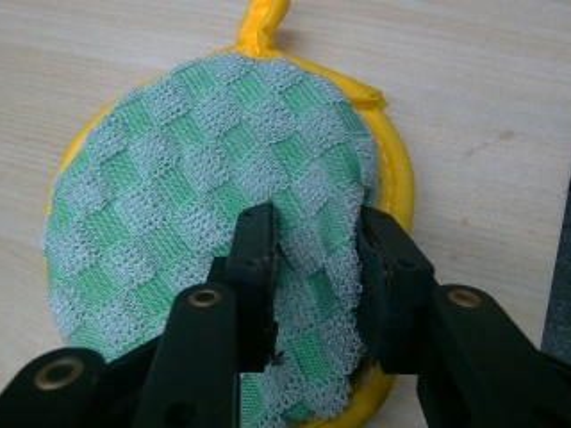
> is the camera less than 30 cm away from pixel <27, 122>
yes
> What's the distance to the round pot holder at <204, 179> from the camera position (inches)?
4.3 in
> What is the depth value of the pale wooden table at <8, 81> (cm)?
16.7 cm
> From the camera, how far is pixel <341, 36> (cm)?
14.3 cm
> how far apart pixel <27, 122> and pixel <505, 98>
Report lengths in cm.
18.4 cm
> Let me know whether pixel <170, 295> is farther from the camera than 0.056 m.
yes
